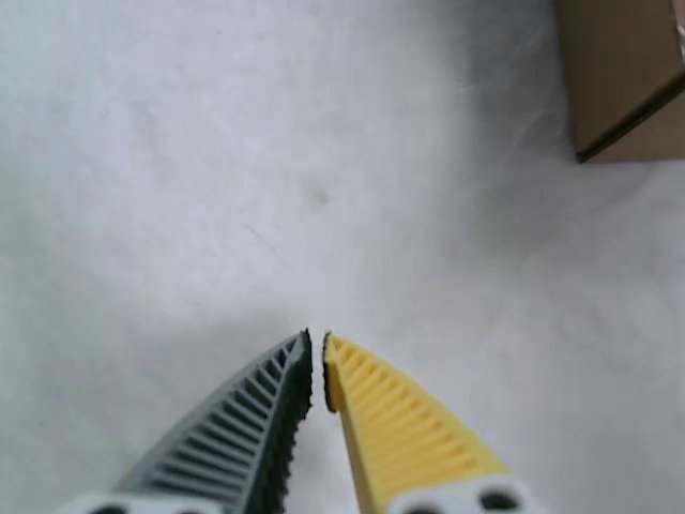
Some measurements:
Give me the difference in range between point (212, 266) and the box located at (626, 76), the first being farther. About 0.031 meters
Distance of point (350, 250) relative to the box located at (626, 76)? About 0.089 meters
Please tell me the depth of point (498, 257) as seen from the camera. About 0.152 meters
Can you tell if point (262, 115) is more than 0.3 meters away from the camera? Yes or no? No
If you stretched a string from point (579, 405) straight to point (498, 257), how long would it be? About 0.050 meters
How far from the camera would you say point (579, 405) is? About 0.144 meters
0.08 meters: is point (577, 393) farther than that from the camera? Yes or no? Yes
